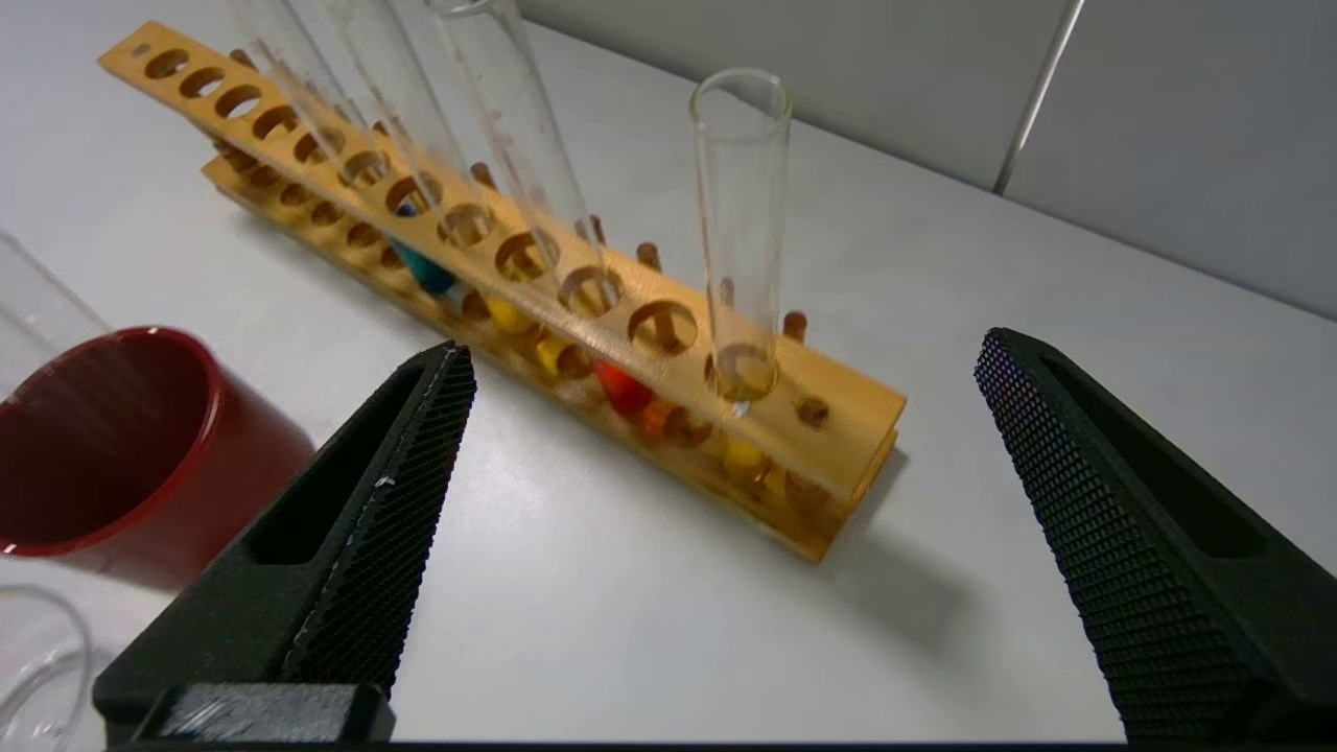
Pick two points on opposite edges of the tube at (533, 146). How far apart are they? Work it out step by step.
Real span ≈ 1.7 cm
Opposite edges: (499, 162), (560, 135)
Apparent span = √((560 − 499)² + (162 − 135)²) = 67 px
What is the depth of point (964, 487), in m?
0.274
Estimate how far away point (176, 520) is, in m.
0.213
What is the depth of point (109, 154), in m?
0.436
